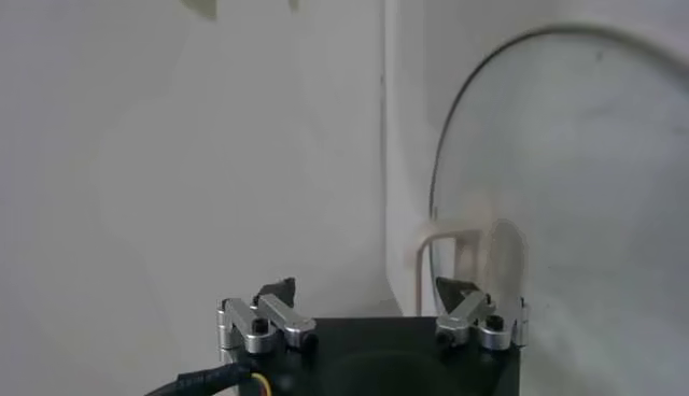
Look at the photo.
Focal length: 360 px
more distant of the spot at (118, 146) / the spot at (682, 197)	the spot at (118, 146)
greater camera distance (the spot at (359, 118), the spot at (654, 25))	the spot at (359, 118)
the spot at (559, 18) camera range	0.182 m
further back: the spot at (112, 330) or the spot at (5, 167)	the spot at (112, 330)
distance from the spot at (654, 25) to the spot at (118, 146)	0.606 m
